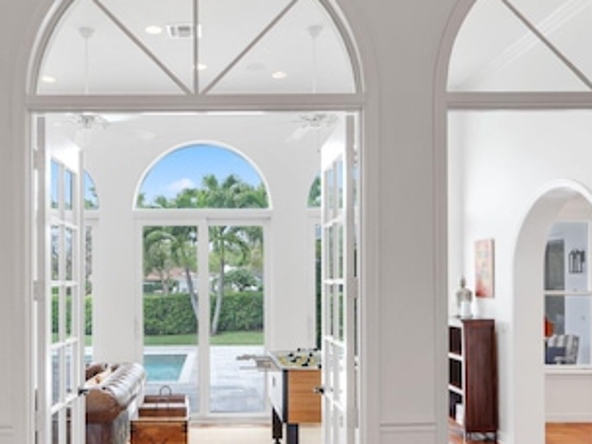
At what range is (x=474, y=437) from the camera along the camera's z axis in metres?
6.70

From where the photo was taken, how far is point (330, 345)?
3.84m

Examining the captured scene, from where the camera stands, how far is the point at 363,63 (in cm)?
316

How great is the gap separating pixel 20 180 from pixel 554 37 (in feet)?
12.0

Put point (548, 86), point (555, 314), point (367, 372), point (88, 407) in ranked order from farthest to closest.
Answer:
point (555, 314), point (548, 86), point (88, 407), point (367, 372)

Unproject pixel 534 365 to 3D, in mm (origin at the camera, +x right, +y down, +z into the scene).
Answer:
(2014, 1236, 6345)

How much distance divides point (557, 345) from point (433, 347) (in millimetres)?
4993

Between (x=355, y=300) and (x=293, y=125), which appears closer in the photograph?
(x=355, y=300)

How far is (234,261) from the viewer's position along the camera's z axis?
7935 mm

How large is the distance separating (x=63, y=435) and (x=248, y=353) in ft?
14.2

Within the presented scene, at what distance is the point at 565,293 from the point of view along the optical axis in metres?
7.70

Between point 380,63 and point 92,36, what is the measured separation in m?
2.97

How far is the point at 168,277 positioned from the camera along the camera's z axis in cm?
783

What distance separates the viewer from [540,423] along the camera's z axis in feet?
20.6

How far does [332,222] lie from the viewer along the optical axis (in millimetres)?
3821

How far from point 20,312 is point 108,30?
2.97 metres

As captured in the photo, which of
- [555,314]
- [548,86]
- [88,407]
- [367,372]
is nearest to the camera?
[367,372]

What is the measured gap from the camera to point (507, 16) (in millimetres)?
5535

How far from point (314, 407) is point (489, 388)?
2298 mm

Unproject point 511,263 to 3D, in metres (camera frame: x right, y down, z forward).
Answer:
(1.82, 0.37, 6.40)

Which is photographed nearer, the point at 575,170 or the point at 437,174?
the point at 437,174

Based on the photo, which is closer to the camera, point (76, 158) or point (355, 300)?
point (355, 300)

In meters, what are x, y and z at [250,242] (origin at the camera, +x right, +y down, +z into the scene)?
(-0.52, 0.23, 7.96)
